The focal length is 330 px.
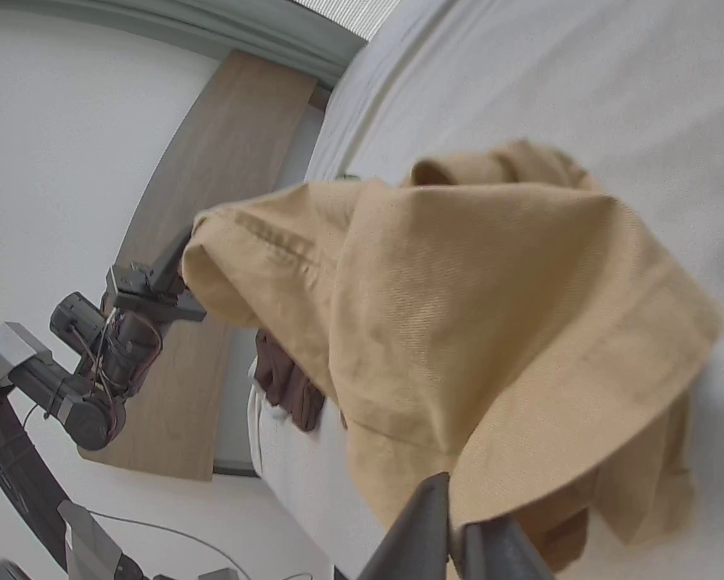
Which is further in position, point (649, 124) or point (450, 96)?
point (450, 96)

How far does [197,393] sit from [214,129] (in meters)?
0.862

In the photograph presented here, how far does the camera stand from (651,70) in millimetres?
121

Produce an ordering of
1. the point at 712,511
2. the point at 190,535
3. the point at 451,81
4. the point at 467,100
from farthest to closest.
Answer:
the point at 190,535
the point at 451,81
the point at 467,100
the point at 712,511

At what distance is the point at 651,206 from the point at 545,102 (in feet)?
0.431

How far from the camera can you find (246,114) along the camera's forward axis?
1161mm

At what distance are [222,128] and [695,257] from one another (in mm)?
1332

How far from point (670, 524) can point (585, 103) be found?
0.242m

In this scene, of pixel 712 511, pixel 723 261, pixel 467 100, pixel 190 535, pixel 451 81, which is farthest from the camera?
pixel 190 535

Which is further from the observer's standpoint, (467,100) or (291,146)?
(291,146)

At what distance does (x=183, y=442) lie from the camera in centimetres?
81.7

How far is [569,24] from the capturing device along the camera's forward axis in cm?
19.1

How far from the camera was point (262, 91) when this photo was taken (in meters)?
1.207

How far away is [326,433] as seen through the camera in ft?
1.319

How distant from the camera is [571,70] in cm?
18.1

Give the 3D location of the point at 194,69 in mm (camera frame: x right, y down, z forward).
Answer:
(-743, -897, 1207)

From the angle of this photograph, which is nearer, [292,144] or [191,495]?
[191,495]

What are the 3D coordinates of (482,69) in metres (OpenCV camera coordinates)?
(0.114, -0.239, 0.296)

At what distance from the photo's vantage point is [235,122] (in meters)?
1.140

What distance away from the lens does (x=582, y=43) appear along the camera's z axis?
0.573 feet

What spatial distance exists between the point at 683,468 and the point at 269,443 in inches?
29.13

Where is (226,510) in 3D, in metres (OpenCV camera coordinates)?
(-0.415, 0.597, 0.814)
